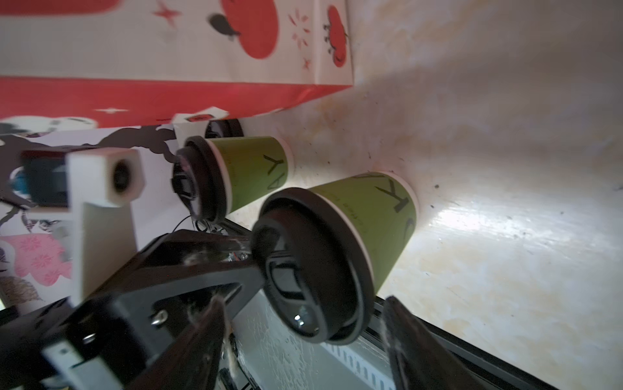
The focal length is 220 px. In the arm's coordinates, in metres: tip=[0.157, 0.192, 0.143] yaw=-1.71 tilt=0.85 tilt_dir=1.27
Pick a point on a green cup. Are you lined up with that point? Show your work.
Green cup: pixel (225, 171)
Spot straight below the gripper: (313, 299)
Offset right in the image ≈ -0.143 m
Offset up in the image ≈ 0.020 m
Image right, in the arm's axes = (cos(yaw), sin(yaw)) = (cos(-1.71), sin(-1.71)) = (-0.139, -0.990)
Image up, in the arm's axes = (-sin(yaw), cos(yaw)) = (0.990, -0.139)
Move = offset right × image right + offset up × image up = -0.143 × (-0.139, -0.990) + 0.020 × (0.990, -0.139) = (0.040, 0.139) m
Target = tip + move = (0.157, 0.192) + (0.040, 0.139) = (0.197, 0.331) m
Length of the move = √(0.040² + 0.139²) = 0.145 m
Lined up (within 0.02 m)? 0.145 ≥ 0.02, so no
